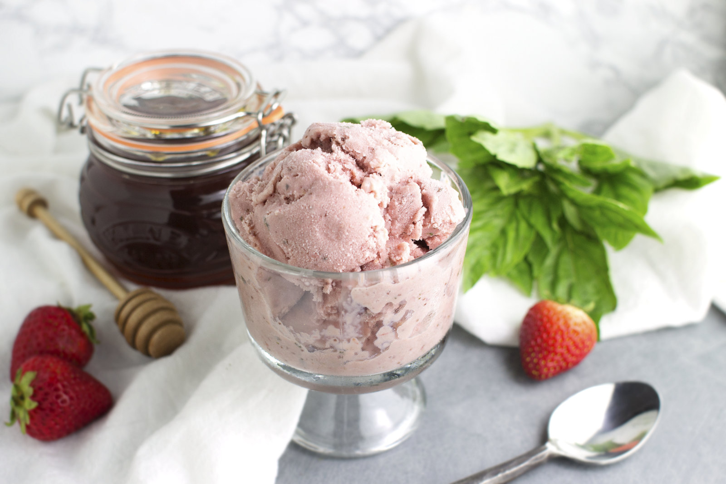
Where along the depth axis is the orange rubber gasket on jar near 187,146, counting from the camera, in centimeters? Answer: About 40.7cm
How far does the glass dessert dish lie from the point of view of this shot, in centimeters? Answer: About 32.8cm
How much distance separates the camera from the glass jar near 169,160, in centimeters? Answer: About 41.3cm
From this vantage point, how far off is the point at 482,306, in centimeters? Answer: About 43.4cm
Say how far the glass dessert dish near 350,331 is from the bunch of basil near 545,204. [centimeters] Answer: About 17.2cm
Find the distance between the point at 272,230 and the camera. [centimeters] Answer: About 32.6cm
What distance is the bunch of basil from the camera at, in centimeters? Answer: About 46.1cm
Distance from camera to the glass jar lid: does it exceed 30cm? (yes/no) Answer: Yes
